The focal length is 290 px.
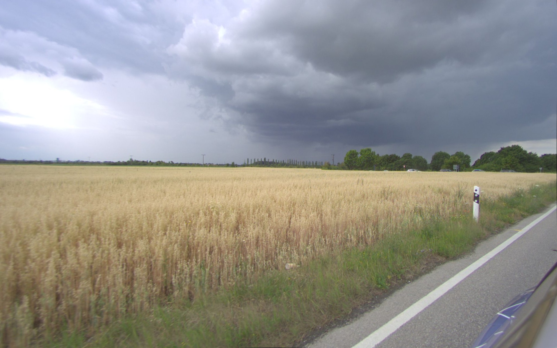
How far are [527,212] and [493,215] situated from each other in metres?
2.17

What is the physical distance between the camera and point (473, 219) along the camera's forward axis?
7863mm

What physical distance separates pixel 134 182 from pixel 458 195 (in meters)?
11.5

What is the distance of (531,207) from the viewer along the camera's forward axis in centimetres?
1053

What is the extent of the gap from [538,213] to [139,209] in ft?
41.5

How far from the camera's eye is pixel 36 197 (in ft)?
19.9

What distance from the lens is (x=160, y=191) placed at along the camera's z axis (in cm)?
667

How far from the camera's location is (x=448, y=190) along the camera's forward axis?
1181 centimetres

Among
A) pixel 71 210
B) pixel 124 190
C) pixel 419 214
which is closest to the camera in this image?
pixel 71 210

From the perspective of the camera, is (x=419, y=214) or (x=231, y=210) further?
(x=419, y=214)

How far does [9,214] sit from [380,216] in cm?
687

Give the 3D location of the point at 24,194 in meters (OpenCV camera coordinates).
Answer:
(-5.17, 0.47, 5.95)

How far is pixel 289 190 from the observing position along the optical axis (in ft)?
25.8

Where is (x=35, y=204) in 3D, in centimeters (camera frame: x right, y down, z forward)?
(-407, 55, 489)

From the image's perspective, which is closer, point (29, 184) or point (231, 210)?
point (231, 210)

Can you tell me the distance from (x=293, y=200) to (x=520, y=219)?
24.9ft

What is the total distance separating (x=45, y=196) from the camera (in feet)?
18.9

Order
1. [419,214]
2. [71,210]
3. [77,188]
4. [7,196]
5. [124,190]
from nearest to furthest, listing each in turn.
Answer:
1. [71,210]
2. [7,196]
3. [124,190]
4. [77,188]
5. [419,214]

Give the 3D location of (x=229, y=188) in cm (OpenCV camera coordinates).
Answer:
(-120, 45, 770)

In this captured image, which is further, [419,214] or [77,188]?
[419,214]

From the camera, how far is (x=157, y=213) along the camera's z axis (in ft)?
15.2

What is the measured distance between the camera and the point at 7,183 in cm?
796

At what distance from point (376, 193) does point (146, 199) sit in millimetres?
6743
